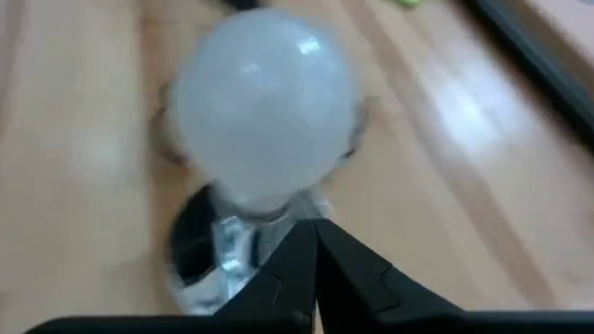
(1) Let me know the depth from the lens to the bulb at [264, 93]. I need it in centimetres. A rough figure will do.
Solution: 11
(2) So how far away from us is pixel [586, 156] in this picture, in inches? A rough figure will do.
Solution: 12
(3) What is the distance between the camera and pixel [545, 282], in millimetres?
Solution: 241
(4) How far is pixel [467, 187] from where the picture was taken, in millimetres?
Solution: 277
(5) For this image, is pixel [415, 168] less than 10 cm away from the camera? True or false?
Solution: False.
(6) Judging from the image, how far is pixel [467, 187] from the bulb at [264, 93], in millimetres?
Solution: 213
